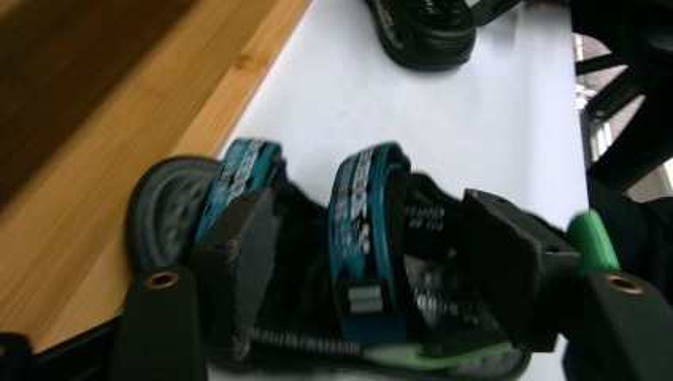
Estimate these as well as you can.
Measured from the camera, the white worktop near (443, 119) is 24.9 centimetres away.
distance from the wooden shelf rack near (119, 102) to the white worktop near (443, 119) is roughly 21.1 centimetres
Pixel (656, 65) and pixel (67, 56) sit about 49.6 centimetres from each other.
Looking through the camera, the wooden shelf rack near (119, 102) is about 20.2 centimetres away.
